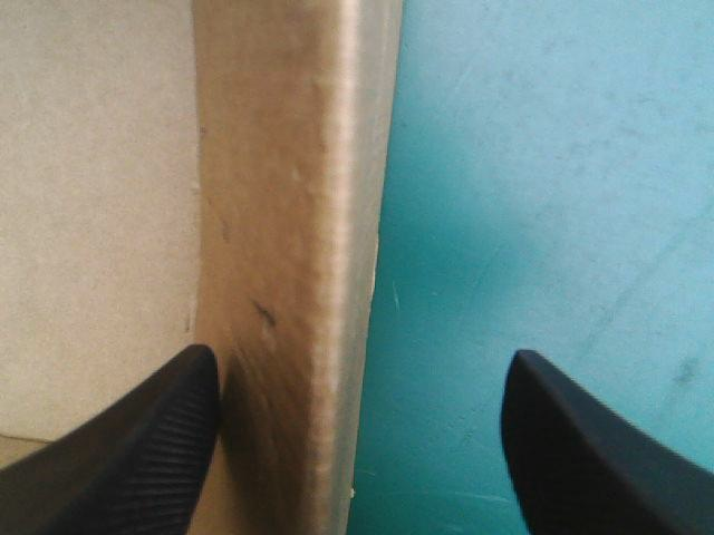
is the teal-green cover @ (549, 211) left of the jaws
no

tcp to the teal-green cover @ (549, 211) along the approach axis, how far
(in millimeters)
I'd say 58 mm.

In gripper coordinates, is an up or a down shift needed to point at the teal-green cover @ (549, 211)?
The gripper should go up.

